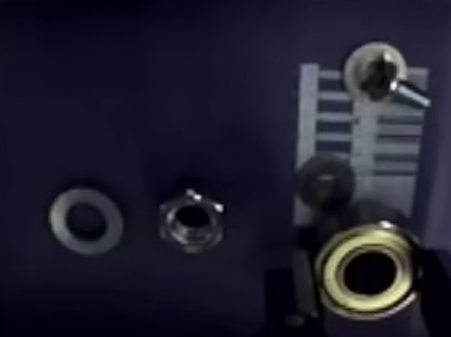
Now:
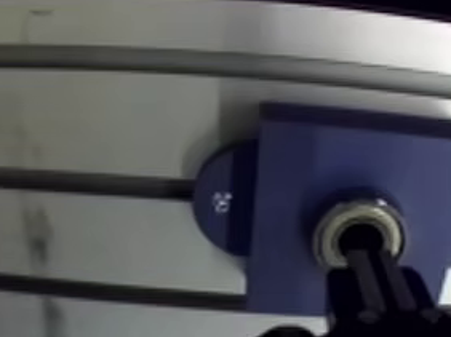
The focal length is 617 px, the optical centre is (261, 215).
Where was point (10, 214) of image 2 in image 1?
out of view
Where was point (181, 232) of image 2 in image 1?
out of view
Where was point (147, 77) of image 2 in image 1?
out of view
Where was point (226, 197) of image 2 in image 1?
out of view
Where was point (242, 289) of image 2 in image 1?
out of view
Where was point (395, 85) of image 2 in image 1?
out of view
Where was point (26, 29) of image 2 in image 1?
out of view
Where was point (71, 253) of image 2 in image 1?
out of view
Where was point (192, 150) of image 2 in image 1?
out of view
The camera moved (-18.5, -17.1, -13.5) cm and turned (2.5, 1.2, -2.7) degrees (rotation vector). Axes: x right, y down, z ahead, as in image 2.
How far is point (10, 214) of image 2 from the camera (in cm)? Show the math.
Same point in image 1: out of view, so can't triangulate
Depth ≈ 24.0 cm
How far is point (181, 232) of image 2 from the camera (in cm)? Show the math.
Same point in image 1: out of view, so can't triangulate
Depth ≈ 24.4 cm
